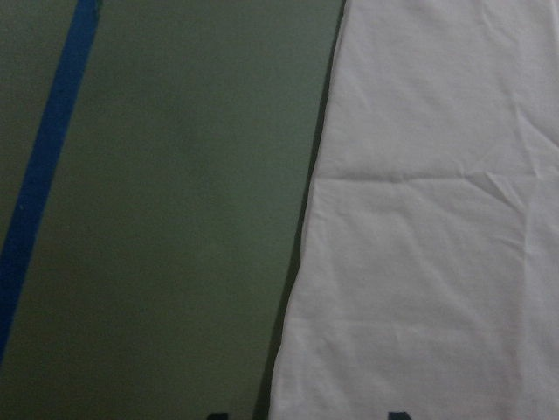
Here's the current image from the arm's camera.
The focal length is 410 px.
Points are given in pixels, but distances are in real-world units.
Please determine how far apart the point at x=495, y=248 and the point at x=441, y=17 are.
11.5 cm or so.
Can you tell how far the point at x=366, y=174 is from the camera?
The point at x=366, y=174 sits about 18.0 cm away.
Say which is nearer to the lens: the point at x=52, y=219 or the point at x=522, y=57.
The point at x=52, y=219 is closer to the camera.
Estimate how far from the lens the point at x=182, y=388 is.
15.6 cm or so.
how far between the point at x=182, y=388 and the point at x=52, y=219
Close to 8.2 cm.
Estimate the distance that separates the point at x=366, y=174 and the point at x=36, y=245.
About 13.7 cm apart.
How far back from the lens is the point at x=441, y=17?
Maybe 19.9 cm.
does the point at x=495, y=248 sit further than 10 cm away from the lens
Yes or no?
Yes.
